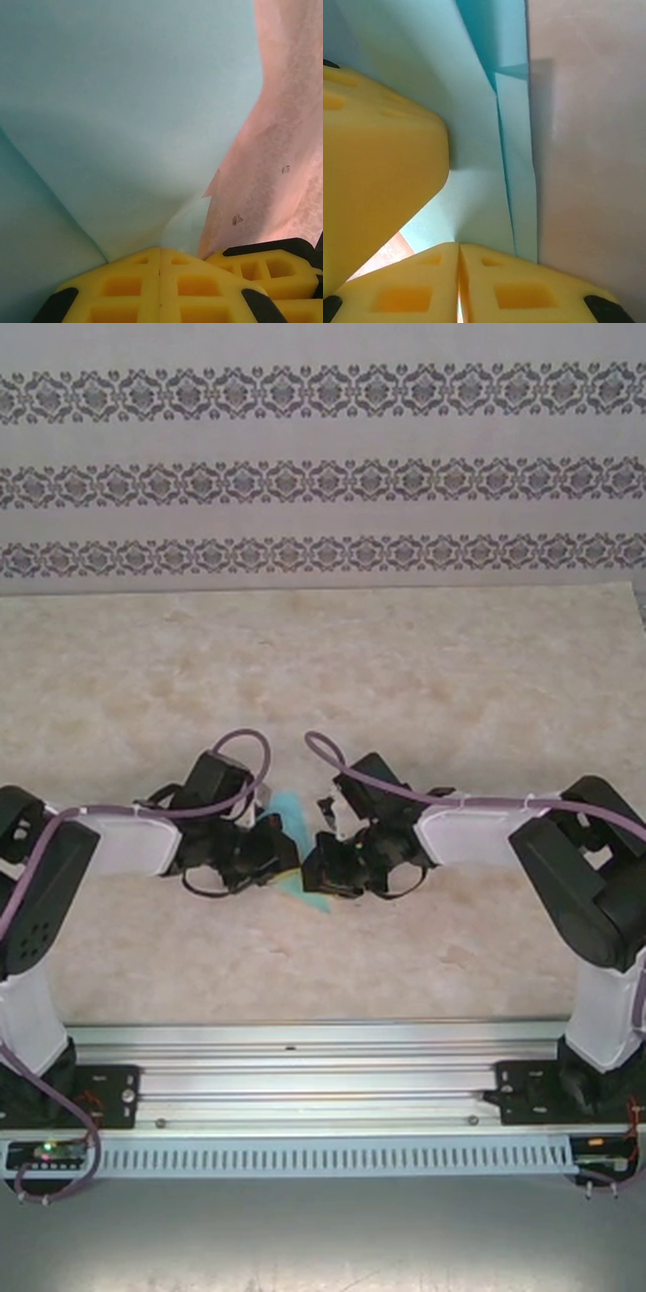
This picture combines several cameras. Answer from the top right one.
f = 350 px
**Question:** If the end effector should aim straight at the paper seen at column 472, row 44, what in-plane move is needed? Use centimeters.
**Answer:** The horizontal and vertical correction to target the paper seen at column 472, row 44 is 0.1 cm to the right and 5.7 cm up.

